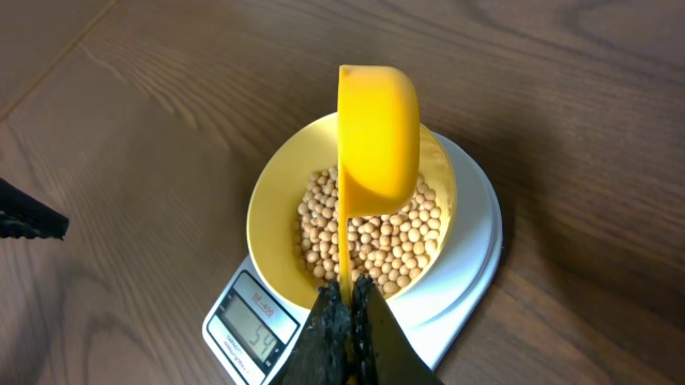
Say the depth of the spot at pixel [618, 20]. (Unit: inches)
10.2 inches
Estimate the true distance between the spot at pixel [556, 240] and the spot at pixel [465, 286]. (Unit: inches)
2.8 inches
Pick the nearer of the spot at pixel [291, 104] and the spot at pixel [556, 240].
The spot at pixel [556, 240]
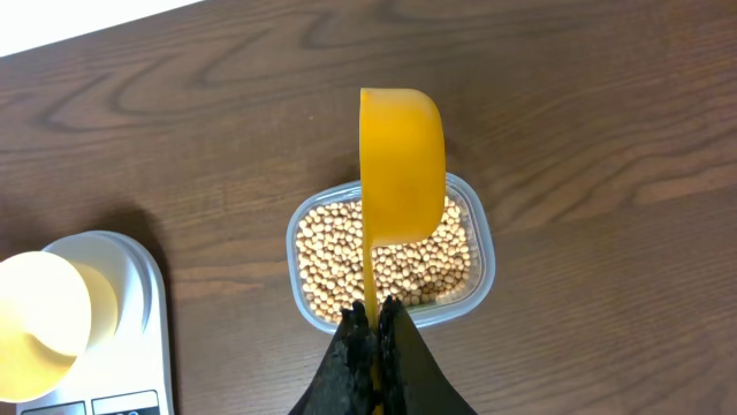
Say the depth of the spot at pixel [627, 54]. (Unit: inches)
14.8 inches
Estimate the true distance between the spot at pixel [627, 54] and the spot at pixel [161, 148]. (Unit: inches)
19.9 inches
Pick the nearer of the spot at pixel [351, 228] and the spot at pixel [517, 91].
The spot at pixel [351, 228]
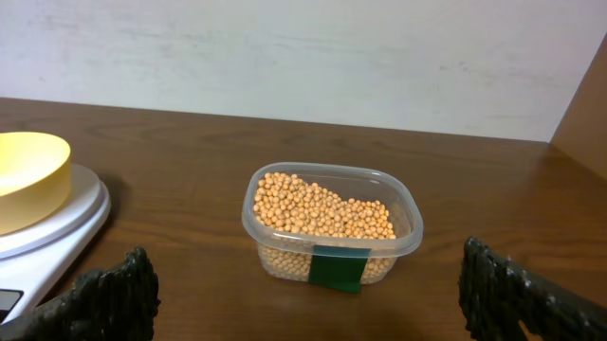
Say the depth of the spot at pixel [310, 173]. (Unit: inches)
13.1 inches
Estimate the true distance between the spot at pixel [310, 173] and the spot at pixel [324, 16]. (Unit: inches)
12.9 inches
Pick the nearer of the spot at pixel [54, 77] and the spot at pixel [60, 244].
The spot at pixel [60, 244]
